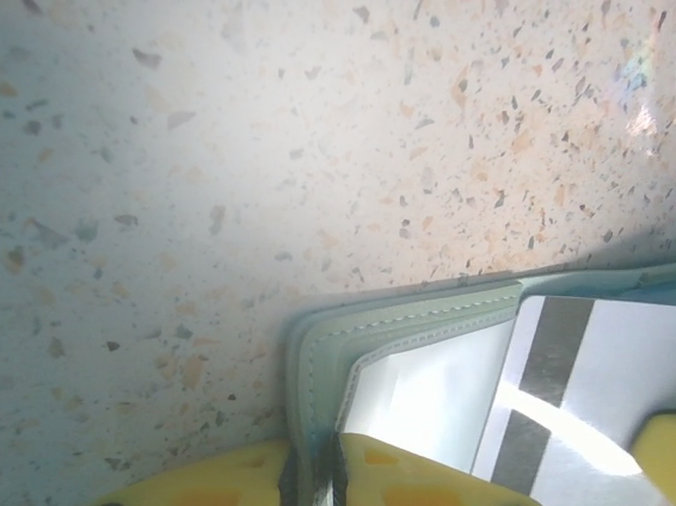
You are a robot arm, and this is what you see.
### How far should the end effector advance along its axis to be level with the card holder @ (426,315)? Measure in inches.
Something like 0.5 inches.

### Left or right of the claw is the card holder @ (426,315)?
right

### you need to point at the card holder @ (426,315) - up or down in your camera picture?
Needs to go up.

